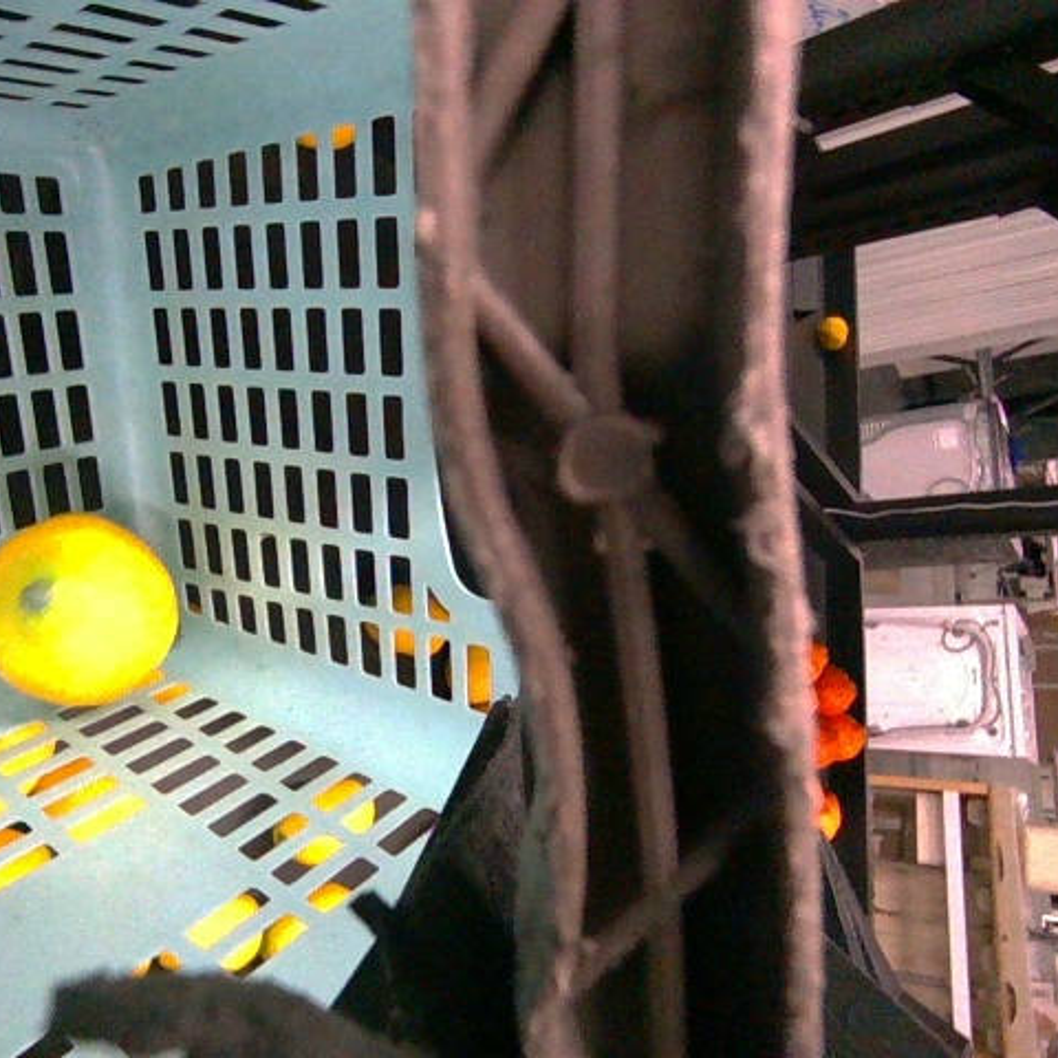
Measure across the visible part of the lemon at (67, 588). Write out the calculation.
Physical size ≈ 6.7 cm
Edge pixels: (42, 523), (111, 702)
Apparent size = sqrt((111 - 42)^2 + (702 - 523)^2) = 192 px
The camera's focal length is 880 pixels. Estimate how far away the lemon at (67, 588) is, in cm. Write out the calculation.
Depth = focal length * physical size / apparent size = 880 * 6.7 / 192 = 30.7 cm
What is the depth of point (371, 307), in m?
0.27
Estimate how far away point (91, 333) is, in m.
0.33
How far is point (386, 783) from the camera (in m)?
0.29
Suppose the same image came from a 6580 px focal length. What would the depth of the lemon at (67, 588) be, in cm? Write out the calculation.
Depth = focal length * physical size / apparent size = 6580 * 6.7 / 192 = 229.6 cm
